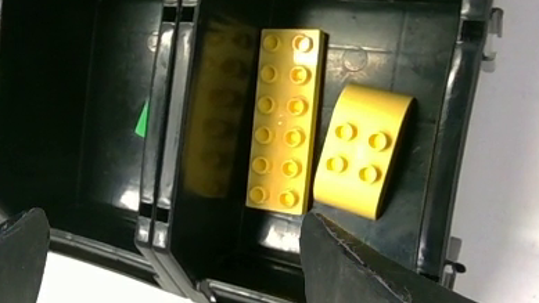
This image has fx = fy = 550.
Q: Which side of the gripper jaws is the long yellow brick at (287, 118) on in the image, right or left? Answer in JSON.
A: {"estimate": "right"}
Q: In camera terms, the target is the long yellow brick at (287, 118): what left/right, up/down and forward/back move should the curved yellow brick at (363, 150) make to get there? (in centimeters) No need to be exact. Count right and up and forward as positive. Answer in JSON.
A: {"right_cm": -3, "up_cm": 2, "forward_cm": 3}
